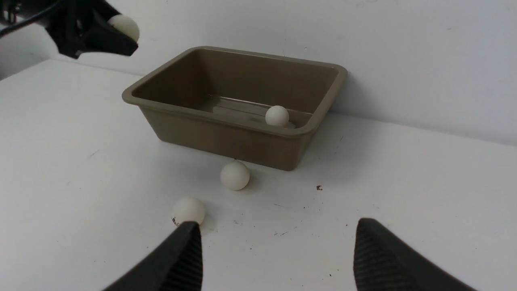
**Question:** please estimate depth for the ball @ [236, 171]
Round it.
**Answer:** roughly 50 centimeters

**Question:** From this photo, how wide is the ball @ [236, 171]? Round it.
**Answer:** roughly 4 centimeters

